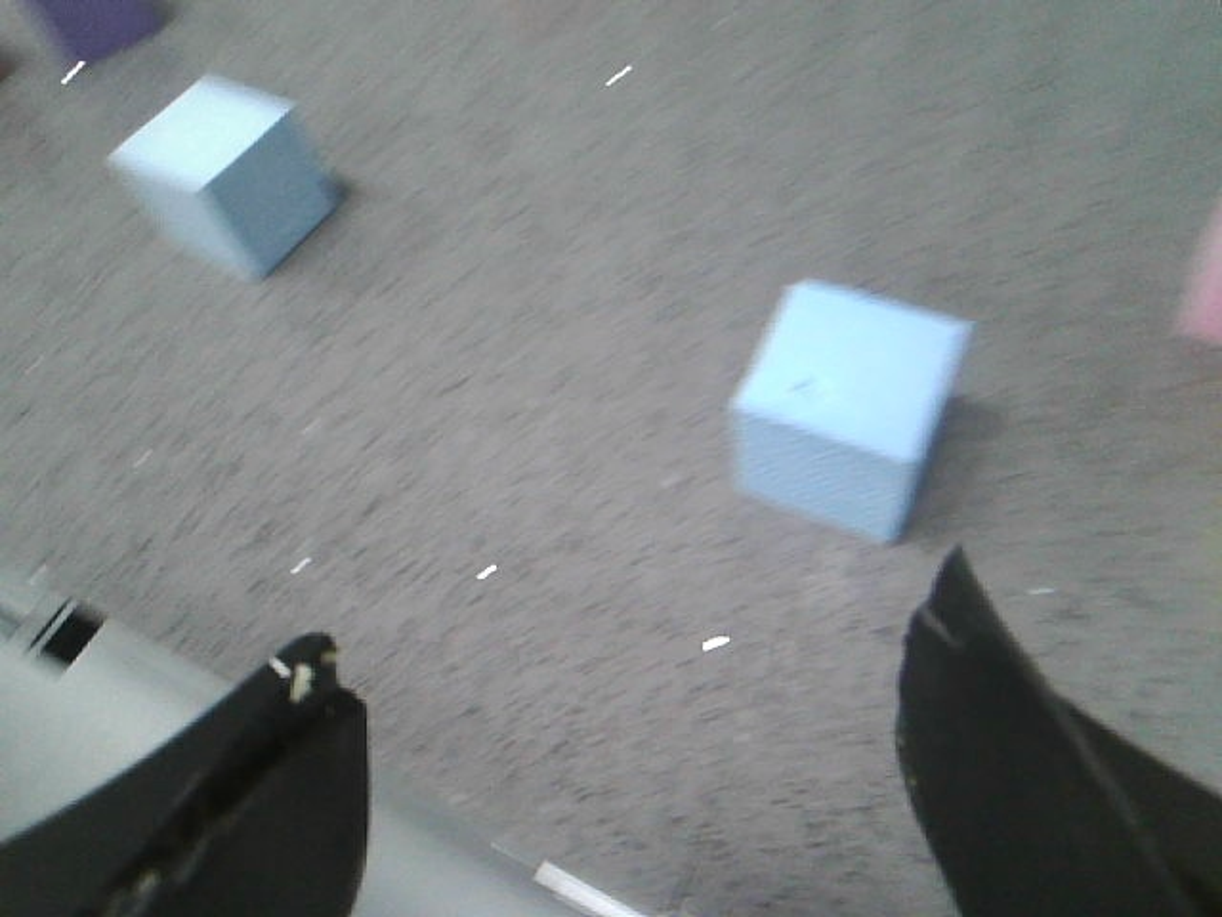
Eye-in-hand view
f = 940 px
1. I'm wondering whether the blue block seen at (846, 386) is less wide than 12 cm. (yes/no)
yes
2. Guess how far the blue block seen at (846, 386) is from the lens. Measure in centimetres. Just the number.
31.1
